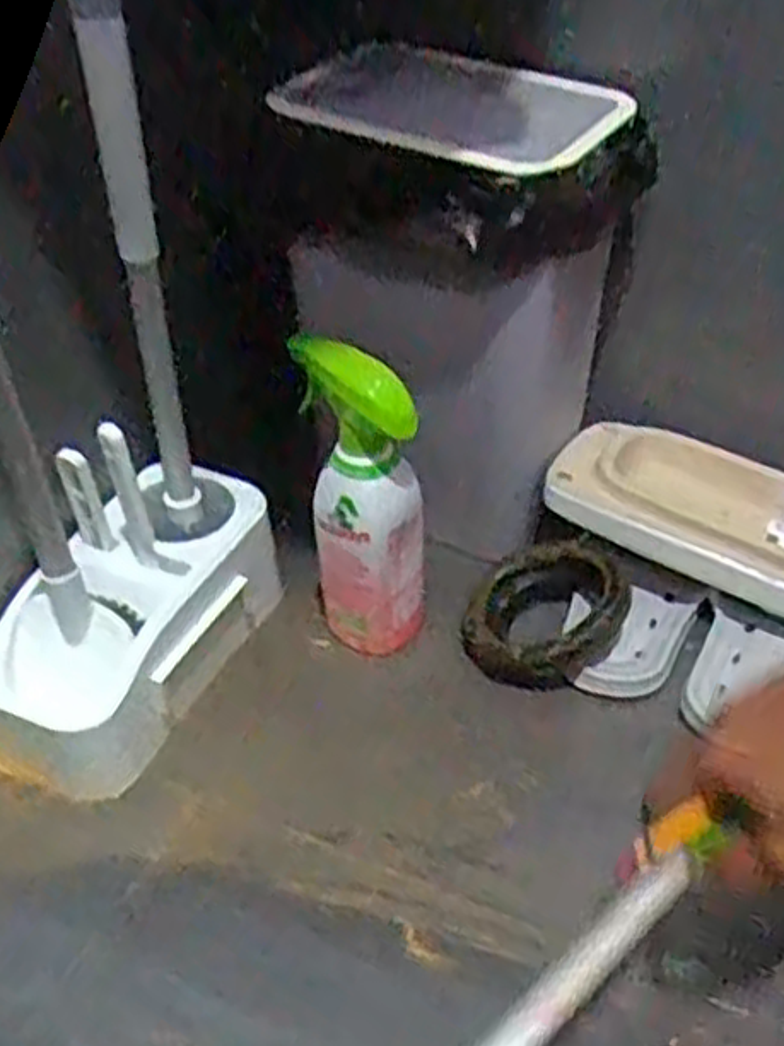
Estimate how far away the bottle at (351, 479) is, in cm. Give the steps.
Edges: (346, 342), (386, 656)
Actual size: about 21.5 cm
Size in pixels = sqrt((386 - 346)^2 + (656 - 342)^2) = 317 px
Focal length: about 1050 px
Depth = focal length * actual size / size in pixels = 1050 * 21.5 / 317 = 71.2 cm
